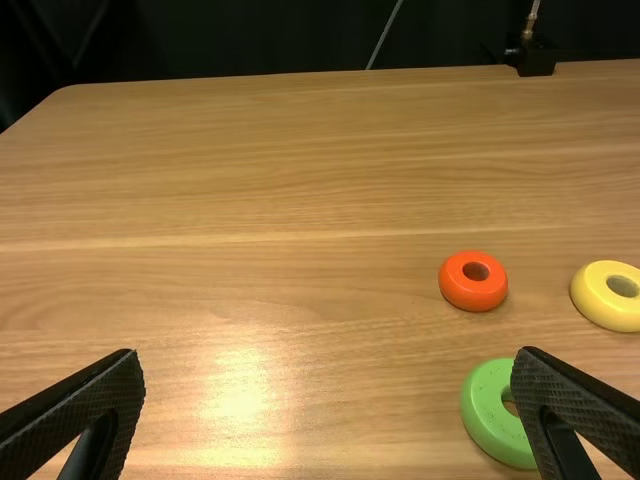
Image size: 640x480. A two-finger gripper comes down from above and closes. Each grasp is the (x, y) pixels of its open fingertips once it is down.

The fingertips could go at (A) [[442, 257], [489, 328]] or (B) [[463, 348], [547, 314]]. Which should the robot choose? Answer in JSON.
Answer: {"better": "A", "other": "misses"}

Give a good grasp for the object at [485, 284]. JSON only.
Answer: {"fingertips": [[422, 273], [521, 305]]}

